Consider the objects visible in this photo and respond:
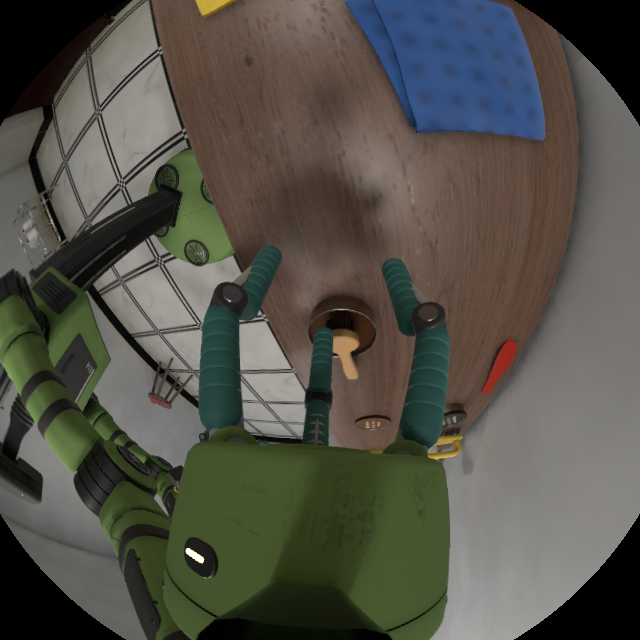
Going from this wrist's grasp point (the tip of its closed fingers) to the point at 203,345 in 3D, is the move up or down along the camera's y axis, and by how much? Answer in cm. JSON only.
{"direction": "down", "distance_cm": 2.1}

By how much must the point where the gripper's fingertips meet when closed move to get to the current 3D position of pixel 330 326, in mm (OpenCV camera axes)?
(6, 19, 108)

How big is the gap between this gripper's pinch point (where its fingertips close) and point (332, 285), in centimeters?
12.1

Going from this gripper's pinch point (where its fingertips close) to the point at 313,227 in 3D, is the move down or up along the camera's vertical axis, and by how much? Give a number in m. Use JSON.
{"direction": "up", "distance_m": 0.076}

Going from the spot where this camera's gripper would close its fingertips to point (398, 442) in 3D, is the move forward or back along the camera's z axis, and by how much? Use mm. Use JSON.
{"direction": "back", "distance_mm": 76}

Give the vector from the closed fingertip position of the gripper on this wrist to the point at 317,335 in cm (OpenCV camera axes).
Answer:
(-0.7, 2.3, 2.6)

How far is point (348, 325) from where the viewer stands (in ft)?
0.77

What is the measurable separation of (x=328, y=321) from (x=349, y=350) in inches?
1.55

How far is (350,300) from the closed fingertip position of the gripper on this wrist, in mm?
121

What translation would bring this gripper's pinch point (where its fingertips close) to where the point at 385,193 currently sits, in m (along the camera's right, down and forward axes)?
(0.053, -0.099, 0.043)

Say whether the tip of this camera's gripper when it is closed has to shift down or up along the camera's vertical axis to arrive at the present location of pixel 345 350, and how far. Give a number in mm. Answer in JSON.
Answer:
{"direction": "down", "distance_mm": 46}

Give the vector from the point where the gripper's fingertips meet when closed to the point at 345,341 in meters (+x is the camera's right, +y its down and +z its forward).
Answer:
(0.021, 0.034, 0.097)

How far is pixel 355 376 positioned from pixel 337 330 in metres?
0.13

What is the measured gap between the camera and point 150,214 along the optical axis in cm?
57.0

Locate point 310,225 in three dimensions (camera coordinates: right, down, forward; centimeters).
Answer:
(-0.9, -9.0, 20.2)

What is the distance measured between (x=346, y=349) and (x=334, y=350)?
0.01 metres

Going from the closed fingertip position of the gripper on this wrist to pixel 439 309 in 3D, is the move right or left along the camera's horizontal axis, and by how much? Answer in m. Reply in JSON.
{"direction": "right", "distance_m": 0.040}

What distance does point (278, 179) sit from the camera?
0.17 m

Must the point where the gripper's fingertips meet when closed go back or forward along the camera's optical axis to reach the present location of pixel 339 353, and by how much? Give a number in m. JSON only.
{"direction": "forward", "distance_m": 0.124}

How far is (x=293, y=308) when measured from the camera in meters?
0.28
